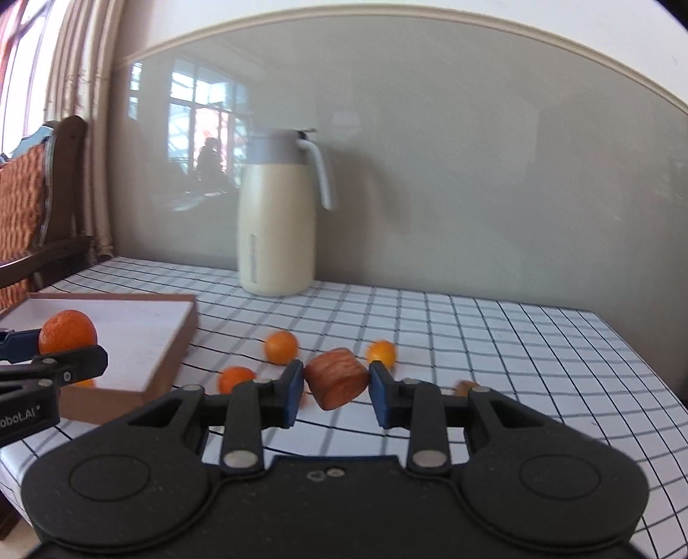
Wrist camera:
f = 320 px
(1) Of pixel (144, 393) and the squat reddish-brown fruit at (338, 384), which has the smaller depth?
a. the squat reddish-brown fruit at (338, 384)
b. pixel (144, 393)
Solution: a
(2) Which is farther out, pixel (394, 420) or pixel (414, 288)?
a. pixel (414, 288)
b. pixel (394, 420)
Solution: a
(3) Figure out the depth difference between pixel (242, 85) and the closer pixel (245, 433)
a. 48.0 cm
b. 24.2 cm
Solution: a
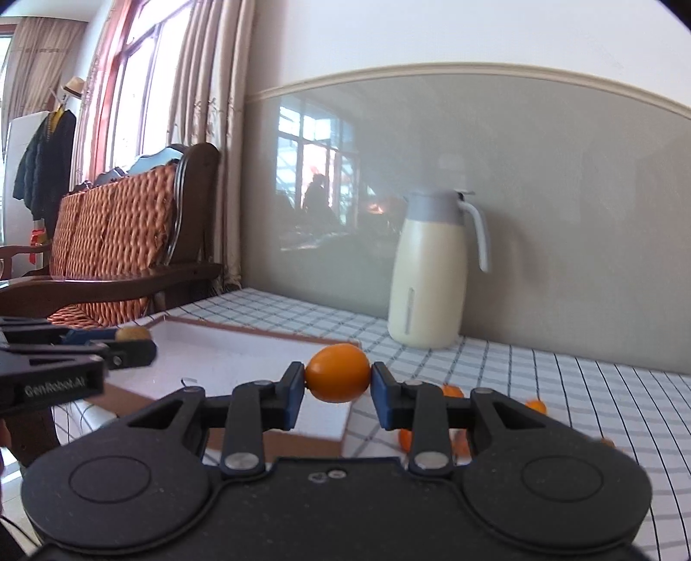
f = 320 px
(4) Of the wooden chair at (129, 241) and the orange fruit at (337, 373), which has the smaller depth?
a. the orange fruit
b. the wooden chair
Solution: a
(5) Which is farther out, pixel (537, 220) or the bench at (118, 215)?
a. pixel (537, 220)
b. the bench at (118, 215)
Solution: b
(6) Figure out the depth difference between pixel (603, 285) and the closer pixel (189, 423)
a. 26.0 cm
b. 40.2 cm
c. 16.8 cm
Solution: b
